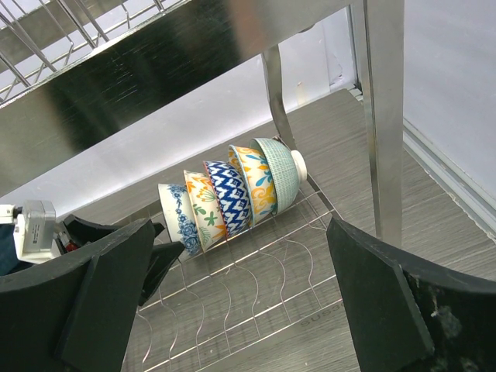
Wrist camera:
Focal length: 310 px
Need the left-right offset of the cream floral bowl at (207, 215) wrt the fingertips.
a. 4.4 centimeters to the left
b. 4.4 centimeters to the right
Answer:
a. 4.4 centimeters to the left
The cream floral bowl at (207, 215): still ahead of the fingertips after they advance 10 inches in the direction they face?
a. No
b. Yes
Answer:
a. No
